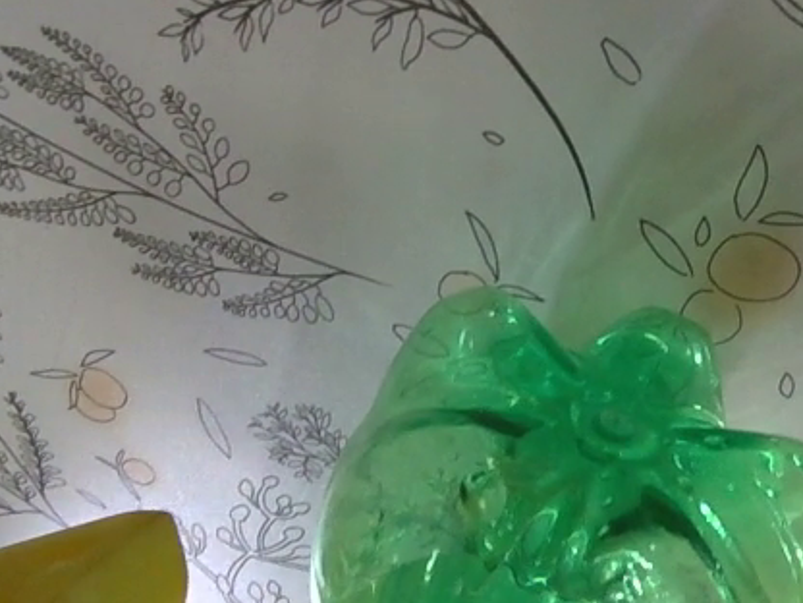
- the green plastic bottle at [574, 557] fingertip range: 2.0 centimeters
